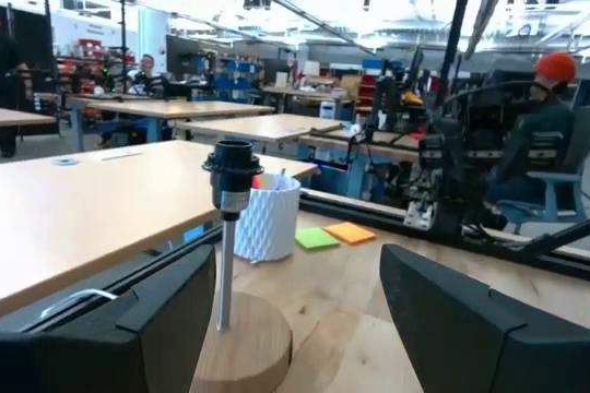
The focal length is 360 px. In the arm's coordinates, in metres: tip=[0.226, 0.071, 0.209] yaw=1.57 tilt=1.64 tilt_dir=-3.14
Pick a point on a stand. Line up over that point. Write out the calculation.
Stand: pixel (233, 174)
Going straight down, the gripper lands: below the picture
Error right in the picture: about -0.041 m
Error up in the picture: about 0.189 m
Picture right, in the arm's axes = (cos(yaw), sin(yaw)) = (cos(1.57), sin(1.57)) = (0.001, 1.000)
Picture up, in the arm's axes = (-sin(yaw), cos(yaw)) = (-1.000, 0.001)
Move = error right * picture right + error up * picture up = -0.041 * (0.001, 1.000) + 0.189 * (-1.000, 0.001) = (-0.189, -0.041) m
New position = tip + move = (0.226, 0.071) + (-0.189, -0.041) = (0.037, 0.030) m
Distance to move = sqrt((-0.189)^2 + (-0.041)^2) = 0.193 m
Lined up before moving (within 0.02 m)? 0.193 >= 0.02, so no
